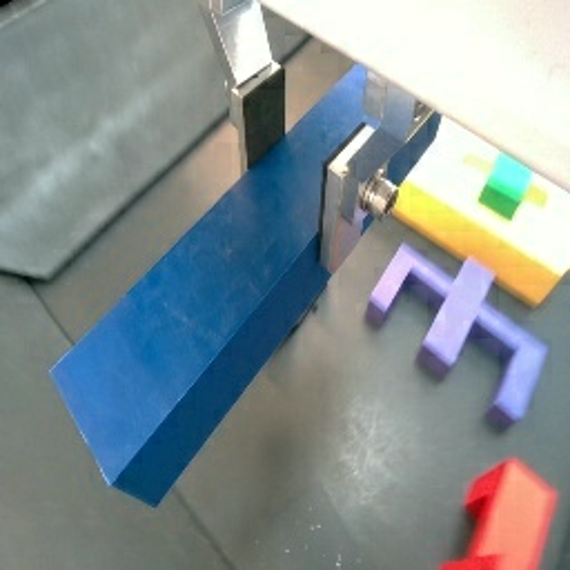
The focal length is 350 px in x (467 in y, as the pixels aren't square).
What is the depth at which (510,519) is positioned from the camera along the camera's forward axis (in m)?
0.24

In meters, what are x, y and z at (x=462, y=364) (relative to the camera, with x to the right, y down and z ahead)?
(0.191, 0.062, 0.359)

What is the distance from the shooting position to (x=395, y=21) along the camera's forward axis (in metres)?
0.06

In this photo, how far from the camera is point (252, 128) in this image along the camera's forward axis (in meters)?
0.13

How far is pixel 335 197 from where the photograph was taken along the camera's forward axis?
0.354 feet

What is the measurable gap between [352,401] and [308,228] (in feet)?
0.83

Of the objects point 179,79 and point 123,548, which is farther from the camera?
point 179,79

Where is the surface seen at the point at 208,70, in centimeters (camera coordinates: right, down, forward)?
(-10.8, -24.8, 53.2)

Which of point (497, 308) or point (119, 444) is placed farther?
point (497, 308)

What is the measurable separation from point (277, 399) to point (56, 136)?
14.24 inches

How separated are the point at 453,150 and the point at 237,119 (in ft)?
1.25

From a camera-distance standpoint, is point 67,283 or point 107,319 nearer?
point 107,319

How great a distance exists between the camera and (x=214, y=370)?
0.353 ft

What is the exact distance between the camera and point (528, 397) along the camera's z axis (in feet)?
1.12

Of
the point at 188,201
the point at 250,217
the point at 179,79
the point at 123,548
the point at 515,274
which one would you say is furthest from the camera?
the point at 179,79

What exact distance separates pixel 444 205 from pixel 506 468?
21.7 cm

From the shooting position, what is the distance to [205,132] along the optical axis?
1.748 feet

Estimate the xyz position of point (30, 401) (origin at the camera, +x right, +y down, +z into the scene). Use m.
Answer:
(-0.221, 0.078, 0.306)

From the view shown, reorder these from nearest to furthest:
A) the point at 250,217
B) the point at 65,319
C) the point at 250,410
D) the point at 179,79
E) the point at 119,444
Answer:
the point at 119,444, the point at 250,217, the point at 250,410, the point at 65,319, the point at 179,79

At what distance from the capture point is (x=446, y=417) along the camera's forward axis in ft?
1.11

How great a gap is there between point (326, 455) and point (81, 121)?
0.42 m

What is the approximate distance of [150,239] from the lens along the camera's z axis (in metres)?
0.45

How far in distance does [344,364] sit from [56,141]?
40.0 centimetres
